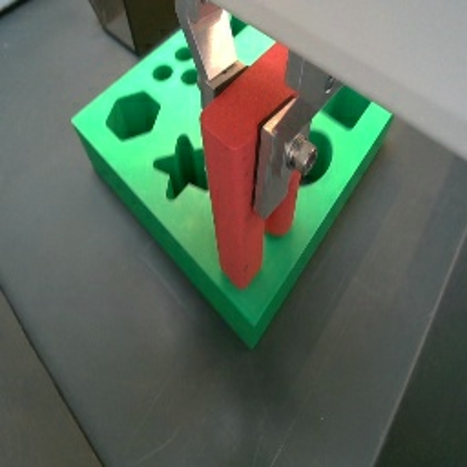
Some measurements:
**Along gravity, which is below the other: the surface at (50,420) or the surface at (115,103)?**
the surface at (50,420)

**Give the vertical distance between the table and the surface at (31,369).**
about 1.6 cm

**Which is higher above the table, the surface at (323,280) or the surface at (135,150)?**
the surface at (135,150)

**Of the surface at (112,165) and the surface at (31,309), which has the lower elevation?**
the surface at (31,309)

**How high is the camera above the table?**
about 23.5 cm

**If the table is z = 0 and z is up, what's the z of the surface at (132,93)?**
about 5.0 cm

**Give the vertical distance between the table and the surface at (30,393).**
about 2.2 cm

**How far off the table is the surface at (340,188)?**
about 5.0 cm

